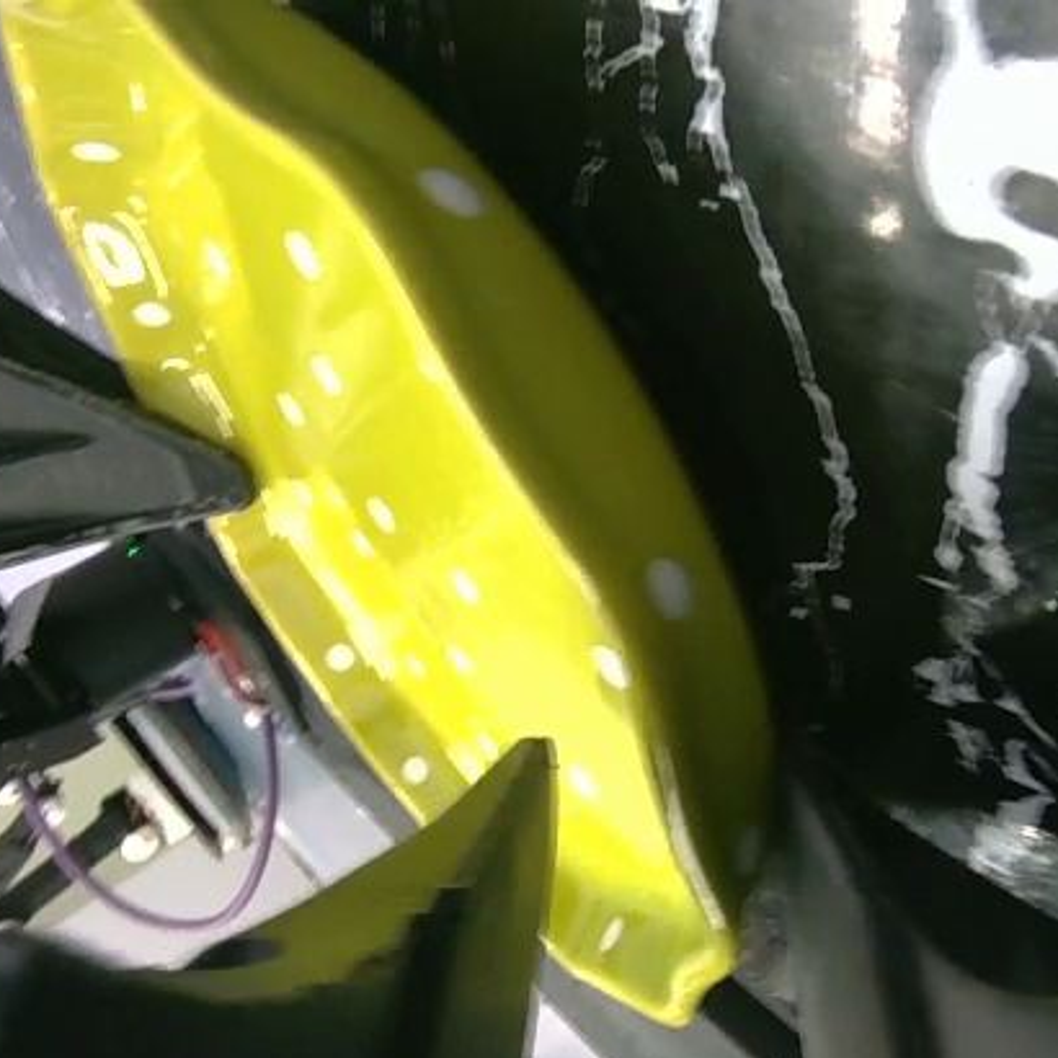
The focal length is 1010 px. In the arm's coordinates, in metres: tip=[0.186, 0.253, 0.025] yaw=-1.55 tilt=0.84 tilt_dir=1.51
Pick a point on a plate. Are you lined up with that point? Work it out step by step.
Plate: at (409, 439)
Where the gripper would land, going straight down: (731, 710)
Gap right in the picture ≈ -0.066 m
Gap up in the picture ≈ 0.021 m
Picture right, in the arm's axes = (cos(yaw), sin(yaw)) = (cos(-1.55), sin(-1.55)) = (0.021, -1.000)
Picture up, in the arm's axes = (-sin(yaw), cos(yaw)) = (1.000, 0.021)
Move = gap right × picture right + gap up × picture up = -0.066 × (0.021, -1.000) + 0.021 × (1.000, 0.021) = (0.020, 0.066) m
New position = tip + move = (0.186, 0.253) + (0.020, 0.066) = (0.206, 0.319) m
Length of the move = √(0.020² + 0.066²) = 0.069 m
Lined up (within 0.02 m)? 0.069 ≥ 0.02, so no
